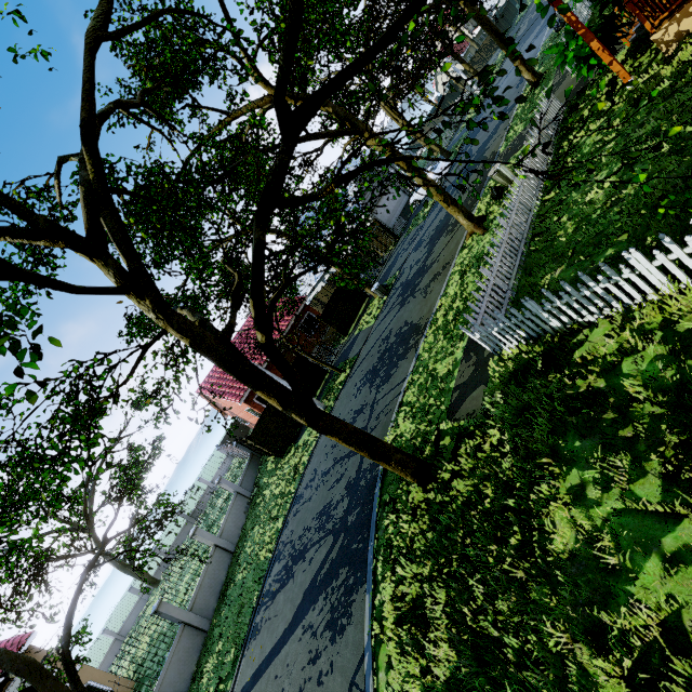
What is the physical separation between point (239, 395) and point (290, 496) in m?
11.6

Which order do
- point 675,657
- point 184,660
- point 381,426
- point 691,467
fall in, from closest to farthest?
1. point 675,657
2. point 691,467
3. point 381,426
4. point 184,660

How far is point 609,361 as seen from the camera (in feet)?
17.9

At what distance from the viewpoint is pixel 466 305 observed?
36.3 feet

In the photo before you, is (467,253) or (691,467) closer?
(691,467)

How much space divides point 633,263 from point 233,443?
26.3 meters

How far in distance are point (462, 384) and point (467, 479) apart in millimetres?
2849

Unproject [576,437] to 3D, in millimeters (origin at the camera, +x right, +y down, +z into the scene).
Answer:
(3484, 1379, 5223)

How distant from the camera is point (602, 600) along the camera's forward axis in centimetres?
379

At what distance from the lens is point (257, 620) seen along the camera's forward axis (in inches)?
458

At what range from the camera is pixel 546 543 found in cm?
477

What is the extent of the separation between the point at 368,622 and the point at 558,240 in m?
9.77

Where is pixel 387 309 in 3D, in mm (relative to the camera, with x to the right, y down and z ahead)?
(2397, -2086, 19922)

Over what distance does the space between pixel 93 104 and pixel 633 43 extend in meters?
15.8

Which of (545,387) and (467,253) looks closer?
(545,387)

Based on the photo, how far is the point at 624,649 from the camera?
3412 mm

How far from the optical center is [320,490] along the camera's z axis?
13266mm

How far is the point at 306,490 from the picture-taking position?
14.6 metres

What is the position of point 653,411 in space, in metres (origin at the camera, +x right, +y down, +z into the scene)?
(3.97, 0.84, 4.46)

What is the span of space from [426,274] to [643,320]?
12586mm

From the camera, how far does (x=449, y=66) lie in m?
4.23

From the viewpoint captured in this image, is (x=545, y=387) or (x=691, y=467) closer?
(x=691, y=467)

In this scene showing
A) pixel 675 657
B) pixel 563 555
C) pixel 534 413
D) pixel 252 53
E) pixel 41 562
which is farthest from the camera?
pixel 41 562
